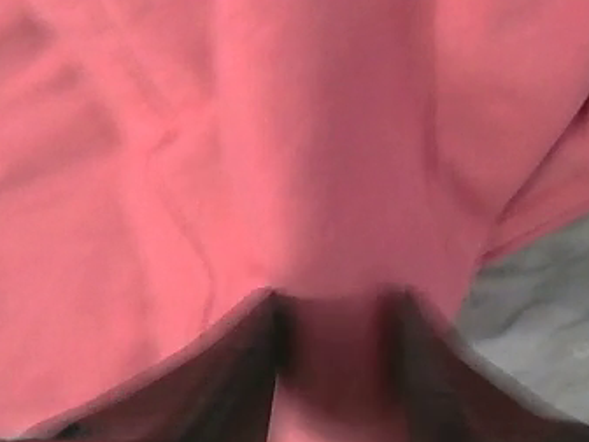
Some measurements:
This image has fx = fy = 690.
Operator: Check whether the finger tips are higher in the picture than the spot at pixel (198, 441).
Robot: yes
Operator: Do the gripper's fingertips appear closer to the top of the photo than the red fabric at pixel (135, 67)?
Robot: no
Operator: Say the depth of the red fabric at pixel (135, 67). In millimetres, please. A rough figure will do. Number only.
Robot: 174
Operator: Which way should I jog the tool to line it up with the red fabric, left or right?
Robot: left
